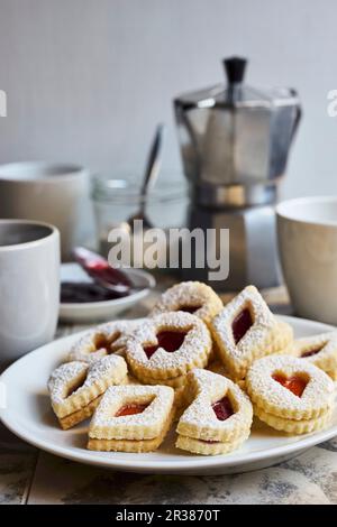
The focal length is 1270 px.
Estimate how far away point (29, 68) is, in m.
1.14
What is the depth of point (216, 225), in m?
1.01
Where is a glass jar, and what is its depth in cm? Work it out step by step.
Pixel: (129, 204)
Edges: (93, 209), (187, 199)
Size in the image = √((187 - 93)² + (209 - 199)²) = 95 px
True size ≈ 7.9 cm
Distance = focal length × true size / size in the image = 1270 × 7.9 / 95 = 105.6 cm
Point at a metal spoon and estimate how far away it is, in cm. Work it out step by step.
Pixel: (149, 177)
Edges: (133, 231), (162, 125)
Size in the image = √((162 - 133)² + (231 - 125)²) = 110 px
True size ≈ 9.6 cm
Distance = focal length × true size / size in the image = 1270 × 9.6 / 110 = 110.8 cm
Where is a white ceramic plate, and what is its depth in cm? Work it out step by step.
Pixel: (101, 306)
Edges: (61, 304), (154, 285)
Size in the image = √((154 - 61)² + (304 - 285)²) = 95 px
True size ≈ 7.1 cm
Distance = focal length × true size / size in the image = 1270 × 7.1 / 95 = 94.9 cm
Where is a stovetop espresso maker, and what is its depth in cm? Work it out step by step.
Pixel: (237, 169)
Edges: (233, 57), (242, 286)
Size in the image = √((242 - 233)² + (286 - 57)²) = 229 px
True size ≈ 18.3 cm
Distance = focal length × true size / size in the image = 1270 × 18.3 / 229 = 101.5 cm
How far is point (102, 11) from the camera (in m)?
1.12
